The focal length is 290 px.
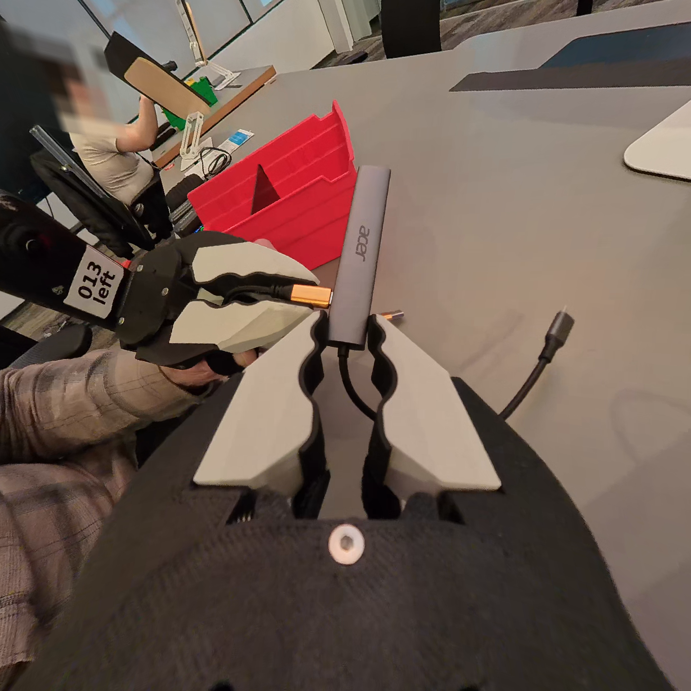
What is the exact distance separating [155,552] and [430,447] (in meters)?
0.06

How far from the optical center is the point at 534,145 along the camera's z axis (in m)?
0.34

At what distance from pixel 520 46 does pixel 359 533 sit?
74.2cm

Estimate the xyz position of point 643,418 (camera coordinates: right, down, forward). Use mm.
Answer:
(174, 42, 169)

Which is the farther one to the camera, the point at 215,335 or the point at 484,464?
the point at 215,335

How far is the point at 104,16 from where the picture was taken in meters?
3.10

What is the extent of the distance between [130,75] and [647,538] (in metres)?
1.74

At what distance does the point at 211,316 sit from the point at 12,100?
3.70m

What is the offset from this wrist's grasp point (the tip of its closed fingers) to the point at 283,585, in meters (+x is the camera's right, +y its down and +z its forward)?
(-0.010, 0.052, -0.108)

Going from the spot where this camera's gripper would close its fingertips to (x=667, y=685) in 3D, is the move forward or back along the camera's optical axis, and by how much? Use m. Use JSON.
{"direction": "back", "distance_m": 0.113}

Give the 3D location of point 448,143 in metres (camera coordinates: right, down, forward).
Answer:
(0.149, -0.290, 0.417)

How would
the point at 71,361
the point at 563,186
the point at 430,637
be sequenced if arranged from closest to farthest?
the point at 430,637 < the point at 563,186 < the point at 71,361

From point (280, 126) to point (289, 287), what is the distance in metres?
0.98

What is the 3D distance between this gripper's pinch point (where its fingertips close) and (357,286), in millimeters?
17

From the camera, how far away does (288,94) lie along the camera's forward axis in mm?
1064

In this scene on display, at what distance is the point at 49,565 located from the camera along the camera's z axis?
0.22 metres

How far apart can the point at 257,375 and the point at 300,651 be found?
6.6 centimetres

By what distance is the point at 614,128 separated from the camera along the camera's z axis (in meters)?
0.30

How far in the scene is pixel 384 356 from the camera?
0.335 ft

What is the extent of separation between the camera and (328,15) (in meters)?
3.87

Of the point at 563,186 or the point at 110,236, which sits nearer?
the point at 563,186

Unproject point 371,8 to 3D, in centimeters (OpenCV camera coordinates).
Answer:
(33.9, -444.9, 382.3)

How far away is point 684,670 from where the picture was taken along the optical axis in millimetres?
121

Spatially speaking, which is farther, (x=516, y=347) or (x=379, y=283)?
(x=379, y=283)

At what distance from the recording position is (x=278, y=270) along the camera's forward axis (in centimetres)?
15.7

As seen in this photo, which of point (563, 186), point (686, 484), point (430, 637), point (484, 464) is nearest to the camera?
point (430, 637)

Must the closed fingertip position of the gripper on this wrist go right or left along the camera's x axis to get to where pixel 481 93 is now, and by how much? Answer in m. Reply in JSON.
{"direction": "right", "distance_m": 0.212}
